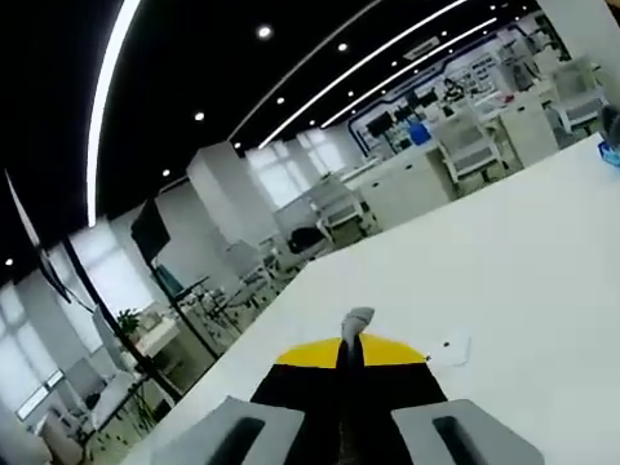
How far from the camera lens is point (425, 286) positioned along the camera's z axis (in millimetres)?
506

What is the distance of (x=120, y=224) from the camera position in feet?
13.97

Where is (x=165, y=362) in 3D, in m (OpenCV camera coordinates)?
(-2.118, 1.878, 3.236)

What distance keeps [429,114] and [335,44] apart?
216.0cm

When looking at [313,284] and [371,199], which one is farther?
[371,199]

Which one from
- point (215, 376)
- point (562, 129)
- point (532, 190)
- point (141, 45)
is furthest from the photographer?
point (141, 45)

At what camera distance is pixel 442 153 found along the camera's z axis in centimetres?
230.1

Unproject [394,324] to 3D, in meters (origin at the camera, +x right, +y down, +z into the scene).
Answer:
(0.149, 0.170, 0.461)

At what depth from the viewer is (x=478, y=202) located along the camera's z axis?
66.2 centimetres

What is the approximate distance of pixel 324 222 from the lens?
283.6cm

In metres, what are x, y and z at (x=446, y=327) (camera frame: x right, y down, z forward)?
(0.205, 0.151, 0.367)

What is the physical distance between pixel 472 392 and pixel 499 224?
16.00 inches

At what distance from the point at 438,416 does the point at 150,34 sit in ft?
9.66

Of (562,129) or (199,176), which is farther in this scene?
(199,176)

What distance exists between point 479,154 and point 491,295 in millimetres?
2161

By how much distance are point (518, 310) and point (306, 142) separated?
5.65 m

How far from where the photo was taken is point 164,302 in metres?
4.31

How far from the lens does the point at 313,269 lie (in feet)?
3.62

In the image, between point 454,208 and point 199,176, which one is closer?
point 454,208

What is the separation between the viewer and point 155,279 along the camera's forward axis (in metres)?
1.76

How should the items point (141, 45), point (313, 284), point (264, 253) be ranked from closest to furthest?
point (313, 284), point (141, 45), point (264, 253)

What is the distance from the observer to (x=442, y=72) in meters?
4.45

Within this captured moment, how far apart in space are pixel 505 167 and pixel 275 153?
4.59 meters
